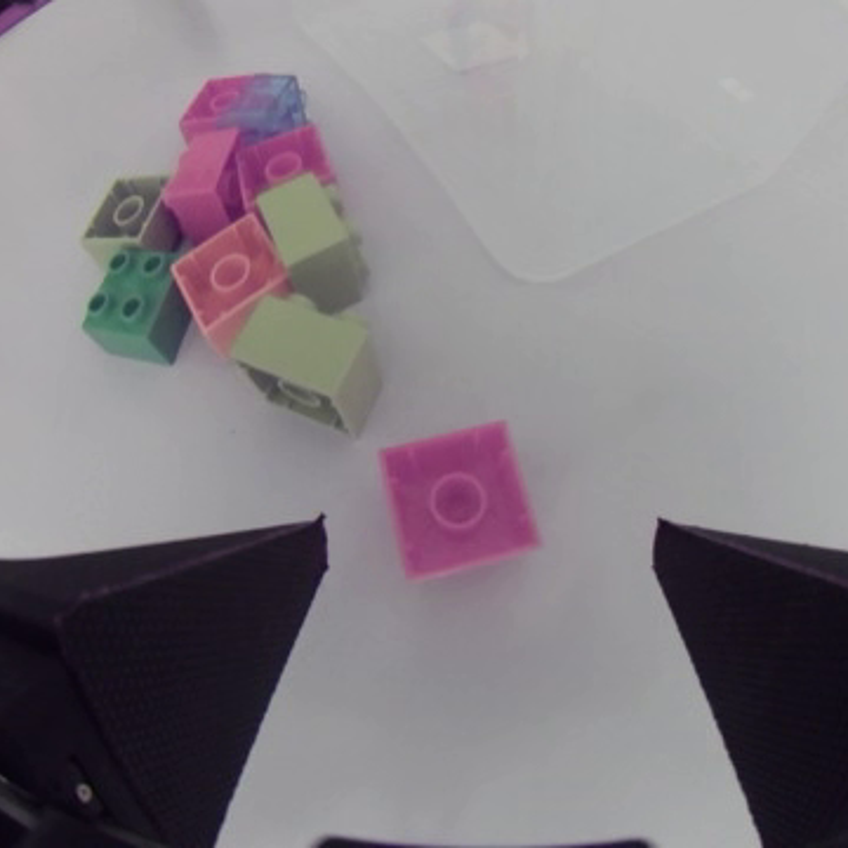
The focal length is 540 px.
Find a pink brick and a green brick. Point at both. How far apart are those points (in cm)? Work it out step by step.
Pink brick: at (458, 498), depth ≈ 12.5 cm
Green brick: at (137, 309), depth ≈ 13.8 cm
Difference across the image ≈ 11.5 cm
Depth difference = 13.8 - 12.5 = 1.3 cm
Distance = sqrt(difference across the image^2 + depth difference^2) = sqrt(11.5^2 + 1.3^2) = 11.6 cm
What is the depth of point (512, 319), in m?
0.17
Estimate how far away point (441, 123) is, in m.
0.20
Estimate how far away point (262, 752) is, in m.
0.11
